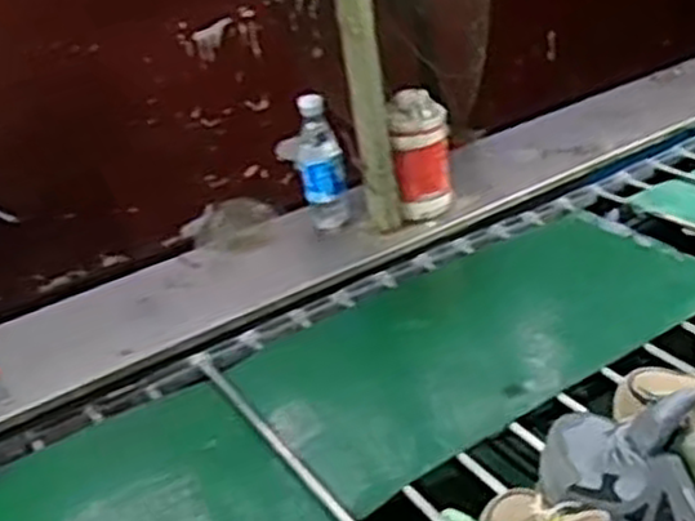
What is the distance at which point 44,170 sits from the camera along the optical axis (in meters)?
2.391

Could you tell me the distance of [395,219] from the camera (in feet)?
4.482

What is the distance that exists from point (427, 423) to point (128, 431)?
13.53 inches

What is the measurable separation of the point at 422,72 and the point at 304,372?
2.173 ft

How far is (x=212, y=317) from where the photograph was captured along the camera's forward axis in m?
1.266

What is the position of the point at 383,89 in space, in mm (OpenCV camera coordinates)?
(53, -240, 1285)

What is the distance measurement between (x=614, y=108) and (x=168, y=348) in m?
0.937

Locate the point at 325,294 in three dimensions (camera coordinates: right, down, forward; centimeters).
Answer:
(-2.6, 4.5, 128.9)

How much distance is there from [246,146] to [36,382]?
5.056 feet

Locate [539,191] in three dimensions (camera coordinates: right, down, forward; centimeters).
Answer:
(31.1, -11.1, 145.9)

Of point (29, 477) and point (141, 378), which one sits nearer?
point (29, 477)

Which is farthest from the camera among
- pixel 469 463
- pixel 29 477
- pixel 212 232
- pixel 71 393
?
pixel 212 232

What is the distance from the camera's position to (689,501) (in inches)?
28.02

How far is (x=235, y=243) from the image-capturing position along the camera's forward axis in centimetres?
139.5

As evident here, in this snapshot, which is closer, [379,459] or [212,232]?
[379,459]

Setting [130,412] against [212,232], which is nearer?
[130,412]

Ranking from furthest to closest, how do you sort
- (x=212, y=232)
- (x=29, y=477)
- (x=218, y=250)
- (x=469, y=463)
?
(x=212, y=232) > (x=218, y=250) > (x=29, y=477) > (x=469, y=463)

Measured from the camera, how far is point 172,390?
3.825 ft

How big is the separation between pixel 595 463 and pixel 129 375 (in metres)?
0.617

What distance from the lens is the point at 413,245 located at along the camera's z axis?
1.353 meters

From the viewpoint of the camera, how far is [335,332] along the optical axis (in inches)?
48.60

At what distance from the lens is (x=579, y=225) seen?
1364 millimetres

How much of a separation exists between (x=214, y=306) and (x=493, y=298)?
38.4cm
